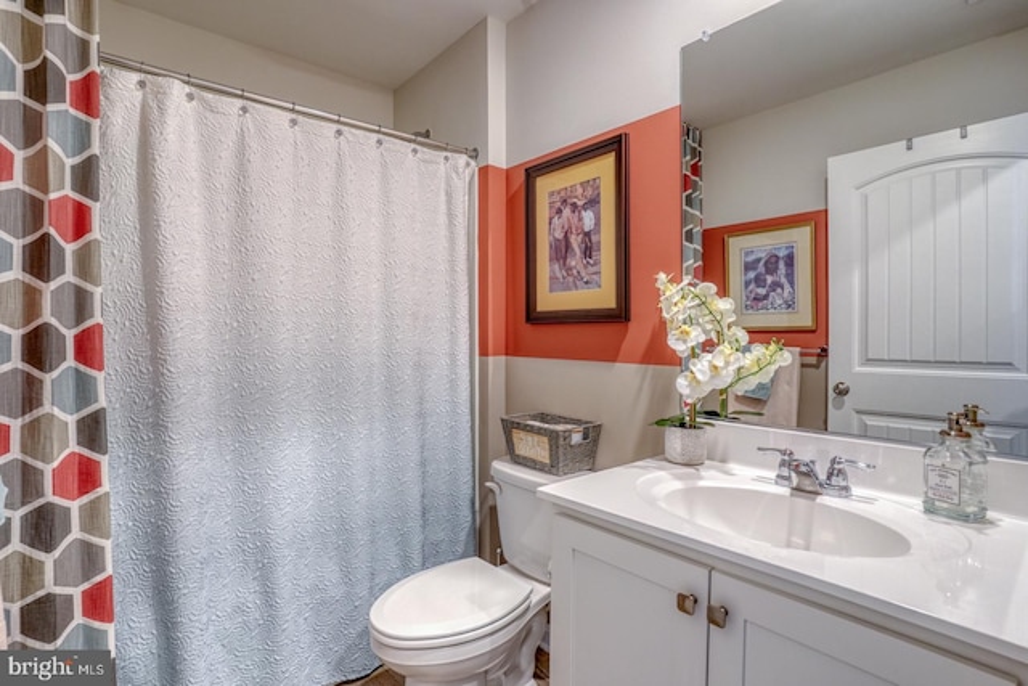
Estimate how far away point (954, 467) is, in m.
0.903
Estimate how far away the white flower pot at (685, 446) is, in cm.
128.4
